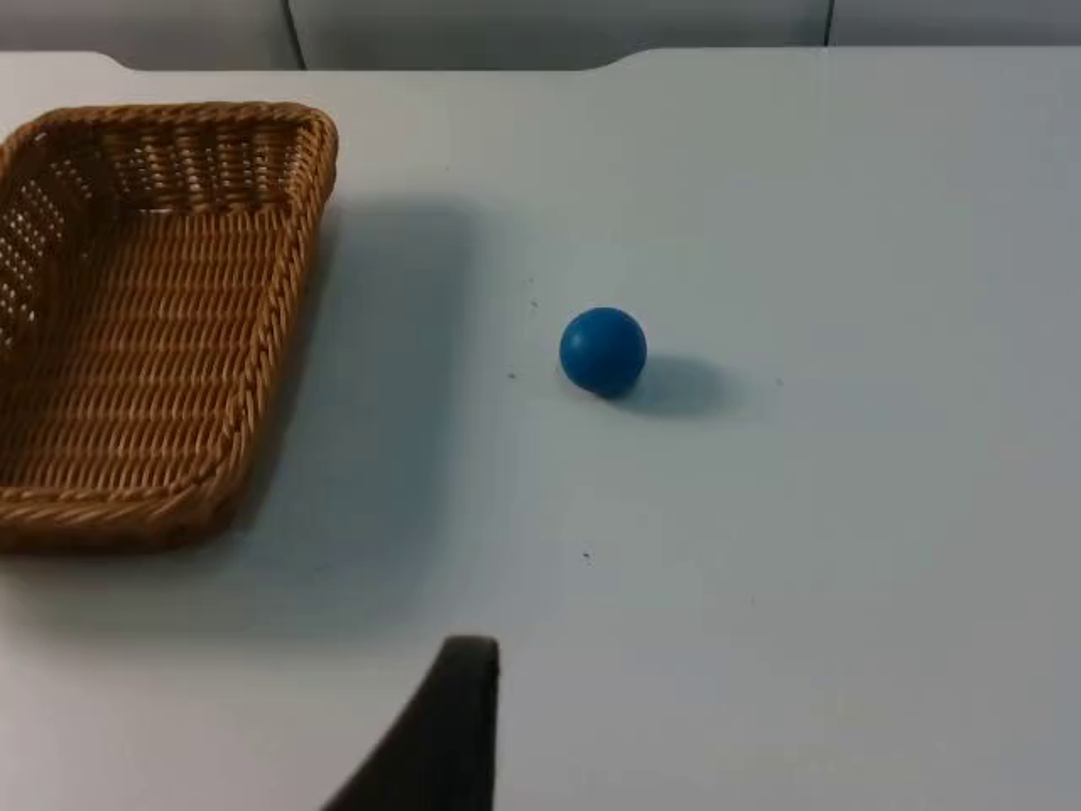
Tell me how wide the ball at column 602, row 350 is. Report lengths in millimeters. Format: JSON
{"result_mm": 44}
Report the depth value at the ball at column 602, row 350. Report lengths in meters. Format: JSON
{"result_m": 0.505}
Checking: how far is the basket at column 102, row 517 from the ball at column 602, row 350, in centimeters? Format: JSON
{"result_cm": 24.0}
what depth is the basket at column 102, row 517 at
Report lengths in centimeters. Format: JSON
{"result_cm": 44.7}
